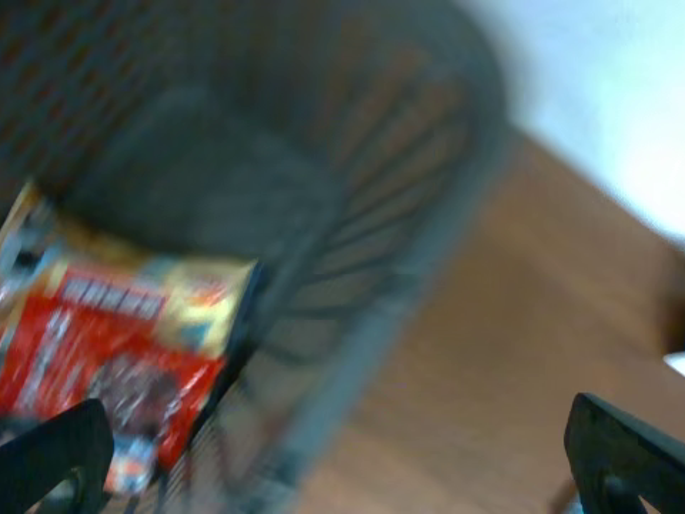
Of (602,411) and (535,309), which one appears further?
(535,309)

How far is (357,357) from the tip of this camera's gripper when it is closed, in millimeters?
124

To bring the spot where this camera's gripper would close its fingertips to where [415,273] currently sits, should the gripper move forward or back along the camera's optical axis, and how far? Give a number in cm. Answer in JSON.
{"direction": "forward", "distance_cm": 13.4}

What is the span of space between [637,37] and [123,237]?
520 mm

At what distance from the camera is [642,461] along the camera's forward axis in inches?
2.84

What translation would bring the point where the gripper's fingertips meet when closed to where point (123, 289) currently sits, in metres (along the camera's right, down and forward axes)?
(-0.184, -0.007, 0.295)

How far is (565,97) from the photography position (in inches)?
20.98

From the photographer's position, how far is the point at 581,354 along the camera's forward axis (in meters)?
0.563

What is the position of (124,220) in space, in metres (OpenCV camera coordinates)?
(-0.210, -0.035, 0.446)

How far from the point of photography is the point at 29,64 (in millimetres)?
314

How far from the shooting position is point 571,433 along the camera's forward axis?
9.5 centimetres

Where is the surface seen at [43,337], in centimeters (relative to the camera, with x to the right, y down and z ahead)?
(-24.3, 6.6, 37.4)

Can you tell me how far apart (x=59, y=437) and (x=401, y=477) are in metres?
0.472

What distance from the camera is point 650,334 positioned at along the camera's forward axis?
59.0cm

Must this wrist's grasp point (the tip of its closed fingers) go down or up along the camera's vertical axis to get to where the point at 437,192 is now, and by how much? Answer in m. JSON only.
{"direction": "up", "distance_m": 0.070}

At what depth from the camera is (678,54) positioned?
1.380 feet

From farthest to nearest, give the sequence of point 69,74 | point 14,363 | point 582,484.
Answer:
1. point 14,363
2. point 69,74
3. point 582,484

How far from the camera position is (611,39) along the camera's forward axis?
1.457 feet

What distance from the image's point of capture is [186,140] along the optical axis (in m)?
0.471

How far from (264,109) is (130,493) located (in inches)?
15.29

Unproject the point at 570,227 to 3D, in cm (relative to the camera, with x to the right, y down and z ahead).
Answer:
(29.2, -3.8, 59.1)

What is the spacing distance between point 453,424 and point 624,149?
1.244ft

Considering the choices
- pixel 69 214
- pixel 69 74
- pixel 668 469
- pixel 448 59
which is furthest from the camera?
pixel 69 214

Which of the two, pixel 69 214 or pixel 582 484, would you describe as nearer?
pixel 582 484

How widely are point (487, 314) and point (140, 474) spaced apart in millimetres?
393

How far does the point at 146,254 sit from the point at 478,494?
0.429 metres
